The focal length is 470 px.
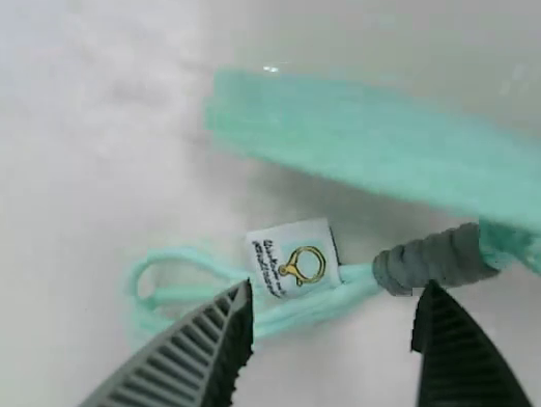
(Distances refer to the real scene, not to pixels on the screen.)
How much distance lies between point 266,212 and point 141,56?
65 mm

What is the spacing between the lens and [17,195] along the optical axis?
6.95 inches

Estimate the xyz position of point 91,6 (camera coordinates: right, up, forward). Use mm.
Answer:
(-56, 62, 151)

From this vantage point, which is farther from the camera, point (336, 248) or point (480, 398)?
point (336, 248)

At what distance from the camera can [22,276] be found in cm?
18.7

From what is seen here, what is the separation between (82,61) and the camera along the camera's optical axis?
6.19 inches

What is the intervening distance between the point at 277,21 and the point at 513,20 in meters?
0.069

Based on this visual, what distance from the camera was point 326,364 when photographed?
180 millimetres

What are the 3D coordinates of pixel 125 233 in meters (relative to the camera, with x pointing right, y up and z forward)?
(-0.054, -0.011, 0.175)

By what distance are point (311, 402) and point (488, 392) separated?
0.365ft

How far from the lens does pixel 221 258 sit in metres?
0.172

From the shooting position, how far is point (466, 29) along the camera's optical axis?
0.139 metres

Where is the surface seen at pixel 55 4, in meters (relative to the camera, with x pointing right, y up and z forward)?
(-0.068, 0.063, 0.153)

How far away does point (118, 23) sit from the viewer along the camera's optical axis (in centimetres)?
15.1

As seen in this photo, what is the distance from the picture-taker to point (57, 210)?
17.6 centimetres

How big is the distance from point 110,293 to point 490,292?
141mm

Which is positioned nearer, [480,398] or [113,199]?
[480,398]

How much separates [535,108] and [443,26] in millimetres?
38

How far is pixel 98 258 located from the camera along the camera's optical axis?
180mm

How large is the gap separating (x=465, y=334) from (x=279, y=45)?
9.8 centimetres
